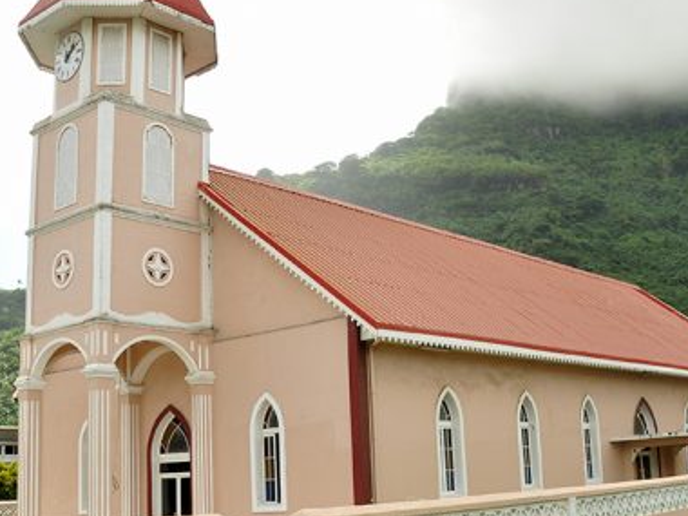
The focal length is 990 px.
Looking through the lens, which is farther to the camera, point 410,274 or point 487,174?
point 487,174

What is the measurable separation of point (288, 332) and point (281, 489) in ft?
7.89

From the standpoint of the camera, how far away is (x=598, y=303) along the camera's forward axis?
26.4 meters

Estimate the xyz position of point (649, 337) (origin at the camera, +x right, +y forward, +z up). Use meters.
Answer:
(7.98, 25.22, -2.09)

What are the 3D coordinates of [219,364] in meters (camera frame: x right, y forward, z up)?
(-2.04, 16.71, -1.78)

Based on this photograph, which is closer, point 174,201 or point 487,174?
point 174,201

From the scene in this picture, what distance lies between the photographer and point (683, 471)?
77.2ft

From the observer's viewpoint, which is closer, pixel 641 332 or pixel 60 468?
pixel 60 468

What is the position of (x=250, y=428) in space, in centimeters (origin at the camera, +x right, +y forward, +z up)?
(-146, 1590, -270)

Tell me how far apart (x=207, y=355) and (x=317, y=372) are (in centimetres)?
251

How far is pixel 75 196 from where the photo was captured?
55.3 feet

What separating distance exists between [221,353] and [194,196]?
284 centimetres

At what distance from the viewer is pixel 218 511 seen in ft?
52.4

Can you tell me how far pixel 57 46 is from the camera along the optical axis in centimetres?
1846

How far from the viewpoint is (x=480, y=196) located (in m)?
72.4

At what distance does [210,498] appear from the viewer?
1601 centimetres

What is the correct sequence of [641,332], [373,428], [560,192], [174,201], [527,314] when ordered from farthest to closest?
[560,192], [641,332], [527,314], [174,201], [373,428]

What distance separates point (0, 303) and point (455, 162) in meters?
35.0

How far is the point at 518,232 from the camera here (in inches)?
2435

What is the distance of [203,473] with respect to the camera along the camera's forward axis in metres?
16.1

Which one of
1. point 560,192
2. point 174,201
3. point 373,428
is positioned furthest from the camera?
point 560,192

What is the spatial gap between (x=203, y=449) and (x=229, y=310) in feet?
7.59

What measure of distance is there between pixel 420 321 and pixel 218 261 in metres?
3.86
